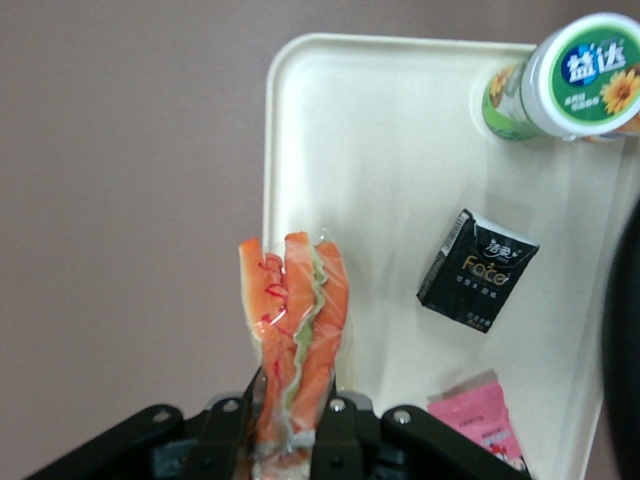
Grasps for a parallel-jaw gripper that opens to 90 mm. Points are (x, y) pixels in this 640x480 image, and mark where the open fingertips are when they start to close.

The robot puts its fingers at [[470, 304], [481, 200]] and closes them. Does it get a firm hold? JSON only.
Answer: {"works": false, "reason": "finger_hits_object"}

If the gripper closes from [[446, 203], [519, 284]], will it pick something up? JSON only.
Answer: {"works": true}

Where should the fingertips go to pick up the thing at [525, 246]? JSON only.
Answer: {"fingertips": [[431, 313], [513, 218]]}

